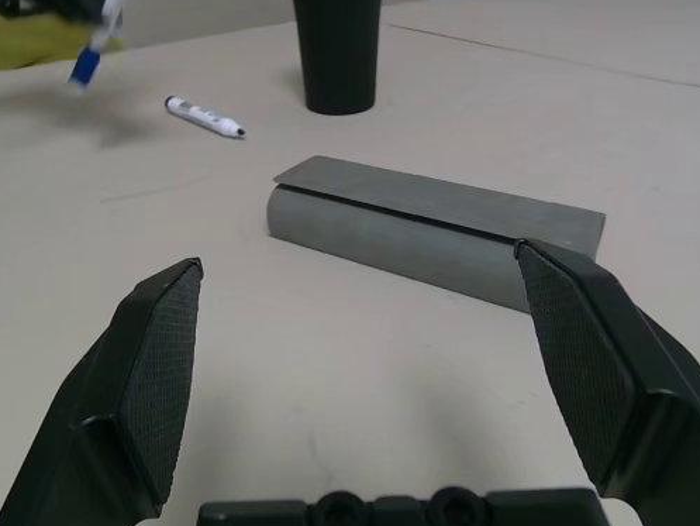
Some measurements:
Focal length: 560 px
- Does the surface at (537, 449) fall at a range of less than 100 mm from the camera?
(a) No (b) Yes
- (a) No
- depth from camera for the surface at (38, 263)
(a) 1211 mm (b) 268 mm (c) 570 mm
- (b) 268 mm
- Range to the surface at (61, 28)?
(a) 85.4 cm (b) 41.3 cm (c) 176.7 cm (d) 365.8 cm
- (a) 85.4 cm
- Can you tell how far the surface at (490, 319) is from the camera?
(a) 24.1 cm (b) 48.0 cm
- (a) 24.1 cm
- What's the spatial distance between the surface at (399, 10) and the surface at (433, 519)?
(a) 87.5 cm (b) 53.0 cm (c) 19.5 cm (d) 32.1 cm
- (a) 87.5 cm
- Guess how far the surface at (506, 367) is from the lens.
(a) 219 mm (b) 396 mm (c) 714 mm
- (a) 219 mm
